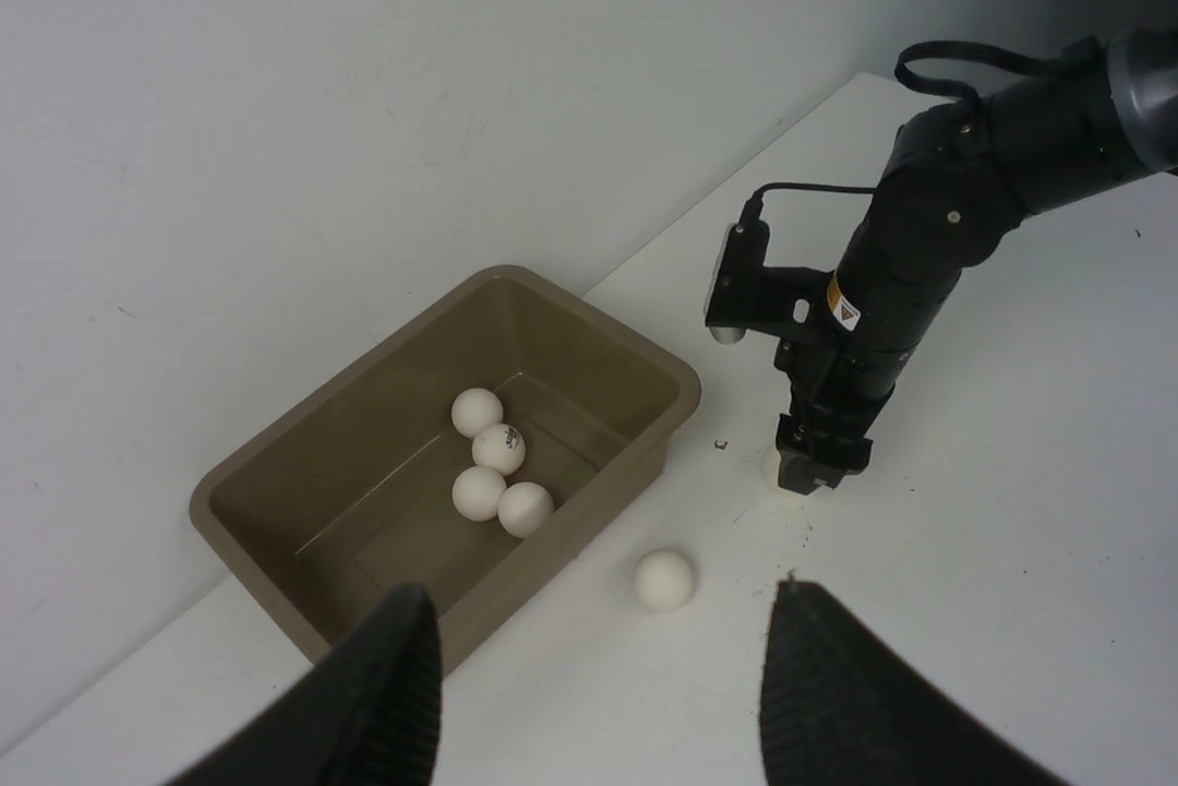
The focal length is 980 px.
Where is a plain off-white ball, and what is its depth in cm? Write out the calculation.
Position in the image: (664, 580)
Edges: (664, 549), (664, 610)
Apparent size = 610 - 549 = 61 px
Real size ≈ 3.8 cm
Distance from the camera = focal length * real size / apparent size = 980 * 3.8 / 61 = 61.0 cm
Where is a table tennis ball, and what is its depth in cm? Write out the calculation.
Position in the image: (480, 484)
Edges: (467, 519), (486, 467)
Apparent size = sqrt((486 - 467)^2 + (519 - 467)^2) = 55 px
Real size ≈ 3.8 cm
Distance from the camera = focal length * real size / apparent size = 980 * 3.8 / 55 = 67.7 cm
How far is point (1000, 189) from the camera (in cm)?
44.5
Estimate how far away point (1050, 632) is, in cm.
59.5
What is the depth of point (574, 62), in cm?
73.3
